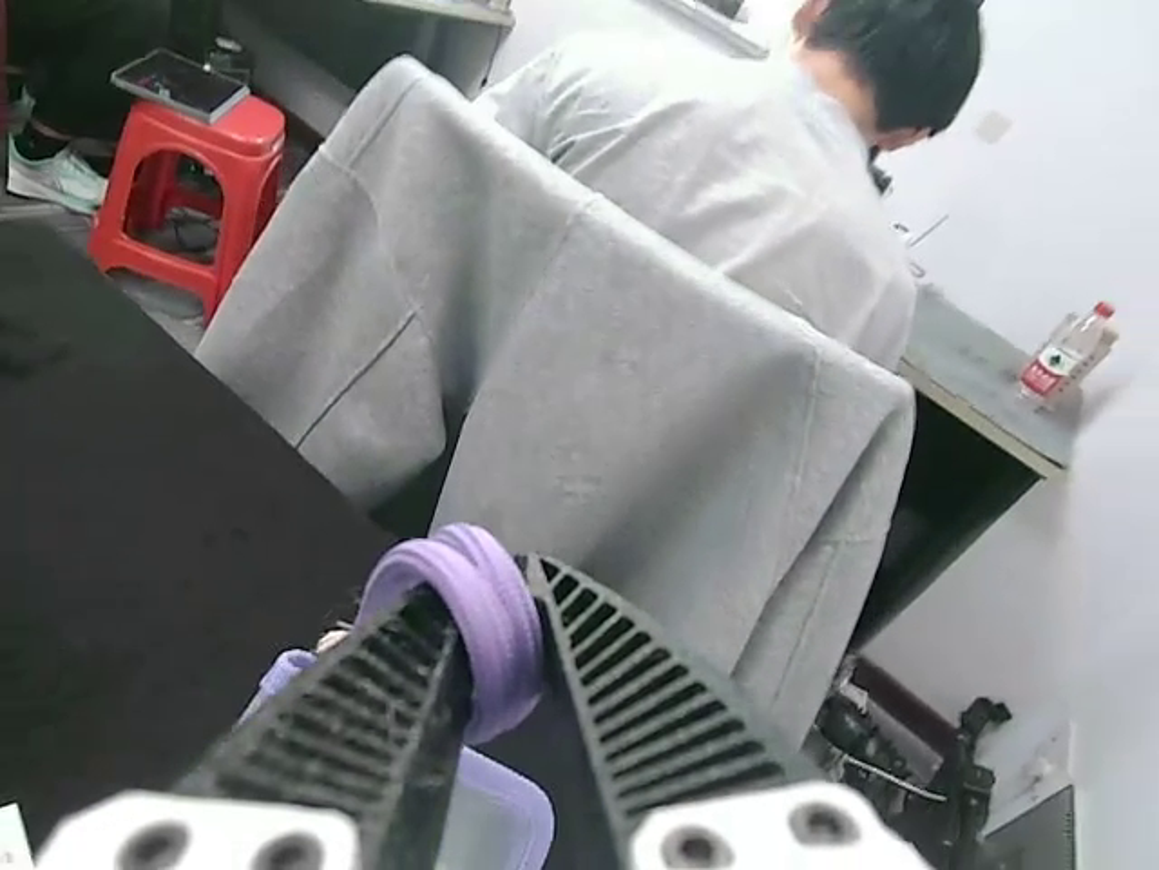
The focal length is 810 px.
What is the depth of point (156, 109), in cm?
143.3
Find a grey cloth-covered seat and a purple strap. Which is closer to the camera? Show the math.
Grey cloth-covered seat: pixel (665, 434), depth ≈ 56.1 cm
Purple strap: pixel (460, 562), depth ≈ 11.7 cm
Compare the depths: 11.7 < 56.1
Closer: purple strap
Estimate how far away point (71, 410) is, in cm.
49.2
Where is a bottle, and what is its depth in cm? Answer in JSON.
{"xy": [1076, 343], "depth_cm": 158.0}
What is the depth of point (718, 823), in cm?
7.7
